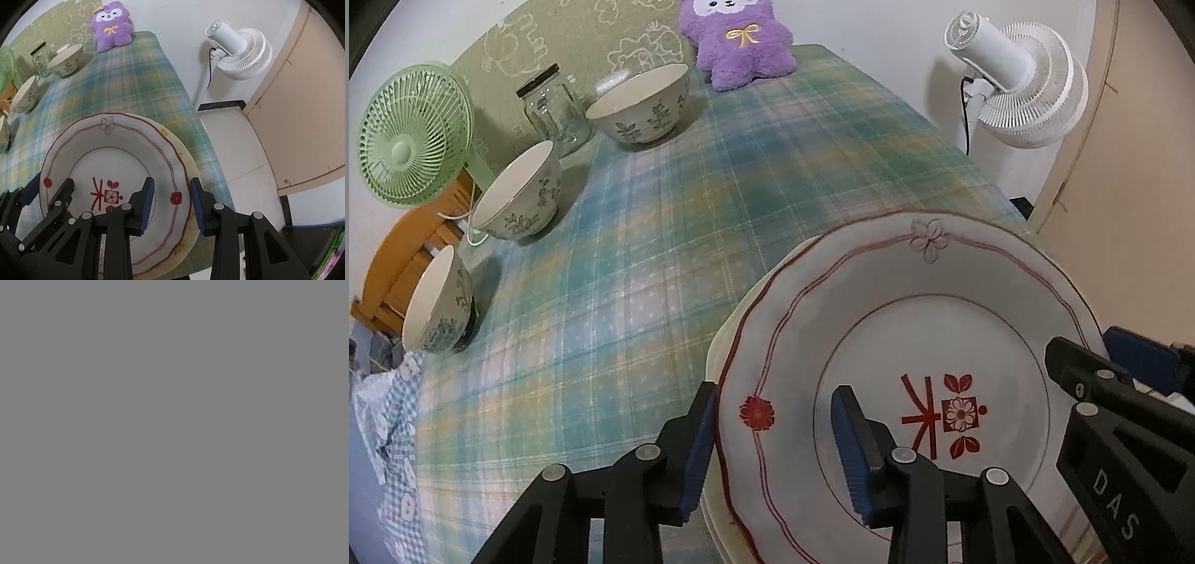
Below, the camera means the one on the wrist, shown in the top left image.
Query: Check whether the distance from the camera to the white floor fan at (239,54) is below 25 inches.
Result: Yes
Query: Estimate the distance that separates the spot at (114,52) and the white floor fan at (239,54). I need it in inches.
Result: It's about 18.0 inches.
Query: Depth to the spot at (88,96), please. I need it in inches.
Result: It's 8.8 inches away.
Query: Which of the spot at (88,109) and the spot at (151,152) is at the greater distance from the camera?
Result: The spot at (88,109) sits farther back.
